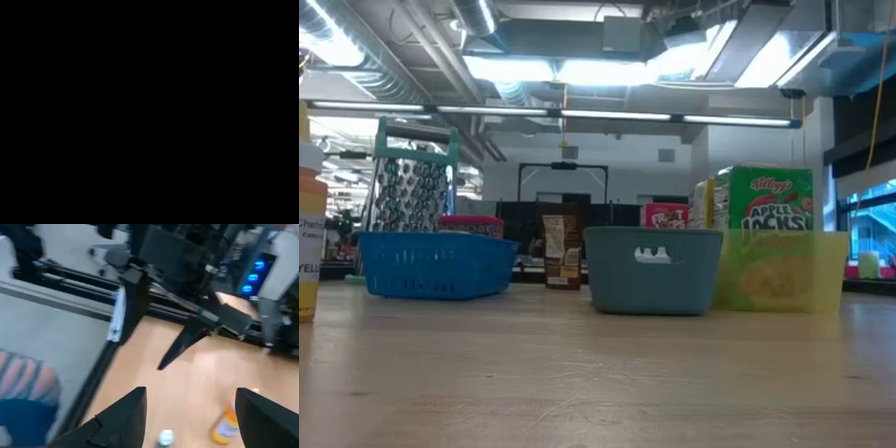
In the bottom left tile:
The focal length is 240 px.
Robot, how far forward along the approach axis is the orange bottle seen at (225, 427) from your fingertips? Measure in cm. Leave out the unit. 18.6
From the gripper's perspective, how far above or below its aim is the orange bottle seen at (225, 427)? Measure in cm. down: 15.5
So is the orange bottle seen at (225, 427) left of the fingers, or right of them? right
